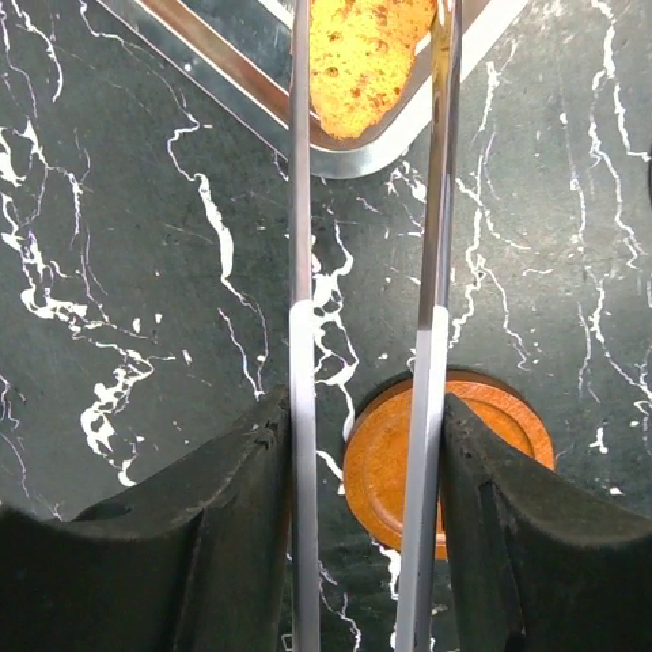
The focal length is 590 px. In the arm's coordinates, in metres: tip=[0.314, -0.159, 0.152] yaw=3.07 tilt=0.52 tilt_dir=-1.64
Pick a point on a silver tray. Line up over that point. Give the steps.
Silver tray: pixel (219, 37)
Going straight down, the gripper lands at: (369, 269)
Gap right in the picture ≈ -0.062 m
Gap up in the picture ≈ 0.098 m
Picture right, in the arm's axes = (cos(yaw), sin(yaw)) = (cos(3.07), sin(3.07)) = (-0.997, 0.072)
Picture up, in the arm's axes = (-sin(yaw), cos(yaw)) = (-0.072, -0.997)
Move = gap right · picture right + gap up · picture up = -0.062 · (-0.997, 0.072) + 0.098 · (-0.072, -0.997) = (0.055, -0.102) m
Goal = tip + move = (0.314, -0.159) + (0.055, -0.102) = (0.369, -0.261) m
Distance to move = √(0.055² + (-0.102)²) = 0.116 m
Already lined up (within 0.02 m)? 0.116 ≥ 0.02, so no
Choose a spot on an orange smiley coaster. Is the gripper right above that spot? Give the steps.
Orange smiley coaster: pixel (379, 438)
Going straight down, the gripper lands at: (369, 269)
Gap right in the picture ≈ 0.005 m
Gap up in the picture ≈ -0.085 m
Picture right, in the arm's axes = (cos(yaw), sin(yaw)) = (cos(3.07), sin(3.07)) = (-0.997, 0.072)
Picture up, in the arm's axes = (-sin(yaw), cos(yaw)) = (-0.072, -0.997)
Move = gap right · picture right + gap up · picture up = 0.005 · (-0.997, 0.072) + (-0.085) · (-0.072, -0.997) = (0.001, 0.085) m
Goal = tip + move = (0.314, -0.159) + (0.001, 0.085) = (0.315, -0.074) m
Distance to move = √(0.001² + 0.085²) = 0.085 m
Lined up (within 0.02 m)? 0.085 ≥ 0.02, so no
